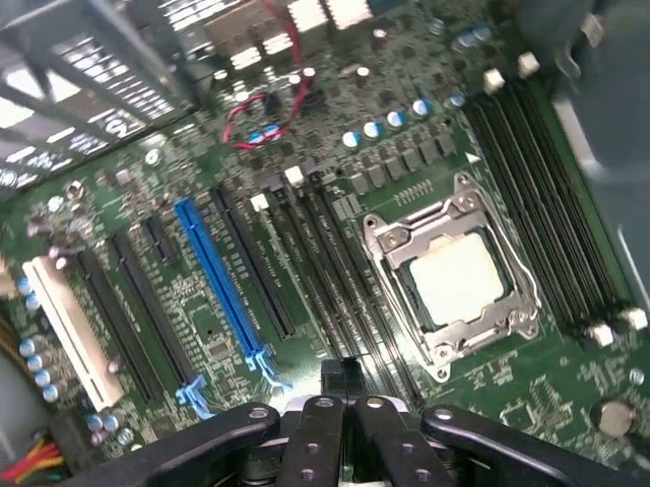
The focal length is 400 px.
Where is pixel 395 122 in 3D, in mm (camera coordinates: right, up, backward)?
(38, 67, -211)

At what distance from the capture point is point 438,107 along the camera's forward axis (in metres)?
0.219

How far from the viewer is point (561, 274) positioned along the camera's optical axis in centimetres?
22.0

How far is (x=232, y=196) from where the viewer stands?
0.714 ft

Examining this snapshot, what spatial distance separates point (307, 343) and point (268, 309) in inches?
1.15

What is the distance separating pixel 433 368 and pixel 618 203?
13.3 cm

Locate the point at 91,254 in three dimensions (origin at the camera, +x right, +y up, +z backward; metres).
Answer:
(-0.126, -0.003, -0.215)

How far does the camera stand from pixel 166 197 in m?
0.217

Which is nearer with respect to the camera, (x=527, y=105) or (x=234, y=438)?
(x=234, y=438)

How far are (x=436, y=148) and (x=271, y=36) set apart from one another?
0.104 metres

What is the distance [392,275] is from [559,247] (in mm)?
96

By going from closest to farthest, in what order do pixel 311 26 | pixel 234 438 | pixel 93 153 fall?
1. pixel 234 438
2. pixel 311 26
3. pixel 93 153

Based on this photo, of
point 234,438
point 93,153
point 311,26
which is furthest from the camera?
point 93,153

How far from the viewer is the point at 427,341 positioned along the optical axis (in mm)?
219

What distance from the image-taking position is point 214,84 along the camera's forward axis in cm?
21.4

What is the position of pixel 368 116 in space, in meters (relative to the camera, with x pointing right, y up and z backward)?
(0.024, 0.072, -0.219)

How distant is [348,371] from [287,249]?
0.308 feet

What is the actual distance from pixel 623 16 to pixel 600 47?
0.017m

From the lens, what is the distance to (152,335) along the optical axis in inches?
8.56

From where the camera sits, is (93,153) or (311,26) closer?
(311,26)

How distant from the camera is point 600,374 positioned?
0.749 feet

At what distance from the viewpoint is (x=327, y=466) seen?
7.6 centimetres

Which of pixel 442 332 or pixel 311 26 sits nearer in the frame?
pixel 311 26
